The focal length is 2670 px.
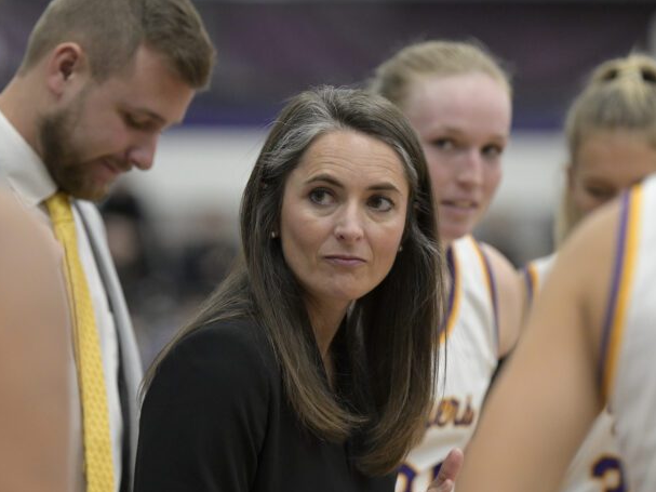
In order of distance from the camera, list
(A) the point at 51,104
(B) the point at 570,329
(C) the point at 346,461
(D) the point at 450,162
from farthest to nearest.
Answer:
(D) the point at 450,162 > (A) the point at 51,104 > (C) the point at 346,461 > (B) the point at 570,329

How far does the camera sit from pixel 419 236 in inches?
229

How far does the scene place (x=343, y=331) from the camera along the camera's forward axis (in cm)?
570

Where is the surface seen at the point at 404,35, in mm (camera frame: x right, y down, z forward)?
(735, -2018, 25583)

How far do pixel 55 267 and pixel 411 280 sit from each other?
3.07m

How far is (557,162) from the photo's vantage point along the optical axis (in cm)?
2646

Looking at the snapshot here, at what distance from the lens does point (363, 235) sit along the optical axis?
214 inches

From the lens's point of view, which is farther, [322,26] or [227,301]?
[322,26]

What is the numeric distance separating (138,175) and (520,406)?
2187 centimetres

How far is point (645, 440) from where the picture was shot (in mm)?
3401

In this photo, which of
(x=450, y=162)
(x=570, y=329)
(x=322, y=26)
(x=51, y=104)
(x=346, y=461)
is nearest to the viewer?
(x=570, y=329)

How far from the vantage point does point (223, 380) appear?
467 centimetres

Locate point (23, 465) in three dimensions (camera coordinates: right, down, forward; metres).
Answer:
(-0.30, 0.22, 2.62)

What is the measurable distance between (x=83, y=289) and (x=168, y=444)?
5.44 feet

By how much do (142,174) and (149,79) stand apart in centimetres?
1926

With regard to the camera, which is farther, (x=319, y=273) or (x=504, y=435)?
(x=319, y=273)

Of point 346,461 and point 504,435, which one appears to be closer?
point 504,435

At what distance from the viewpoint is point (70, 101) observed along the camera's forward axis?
20.7ft

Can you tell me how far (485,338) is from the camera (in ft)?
23.8

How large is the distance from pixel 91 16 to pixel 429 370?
4.57 ft

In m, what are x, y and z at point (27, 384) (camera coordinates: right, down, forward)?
(-0.30, 0.14, 2.63)

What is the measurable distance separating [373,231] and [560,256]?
6.91 feet

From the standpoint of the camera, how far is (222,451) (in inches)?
180
